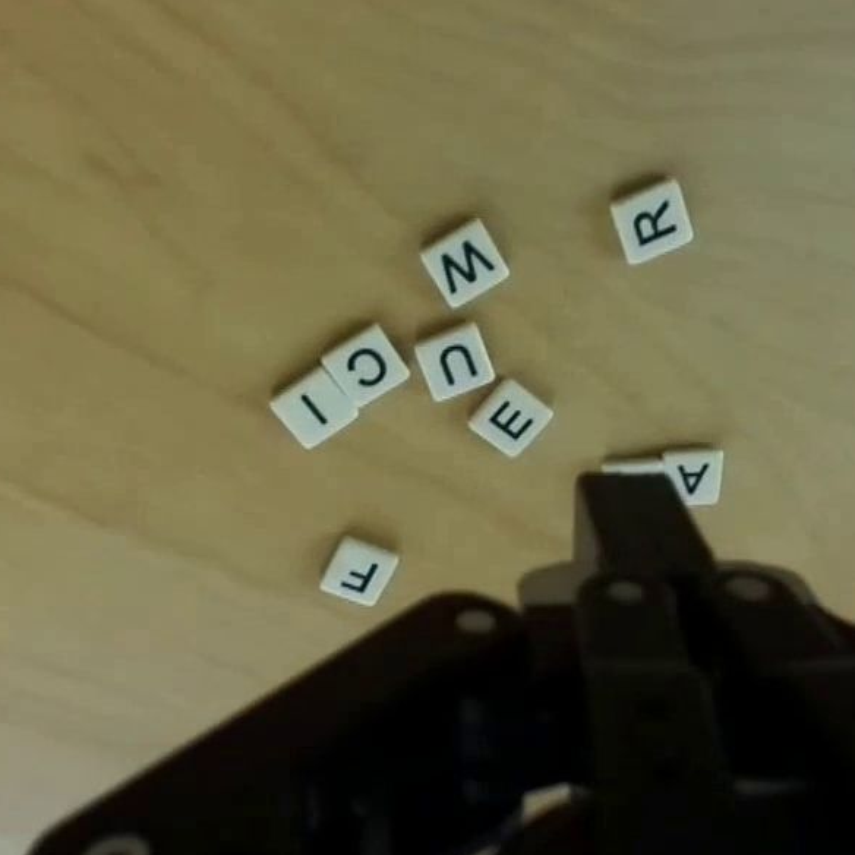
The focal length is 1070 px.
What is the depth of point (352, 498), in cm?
31.8
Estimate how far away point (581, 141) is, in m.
0.284
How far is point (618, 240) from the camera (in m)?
0.296
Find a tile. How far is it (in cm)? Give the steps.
Position in the image: (647, 214)
Edge pixels: (618, 234), (685, 209)
Size in pixels = sqrt((685 - 618)**2 + (234 - 209)**2) = 72 px
True size ~ 1.9 cm
Distance from the camera = focal length * true size / size in pixels = 1070 * 1.9 / 72 = 28.2 cm
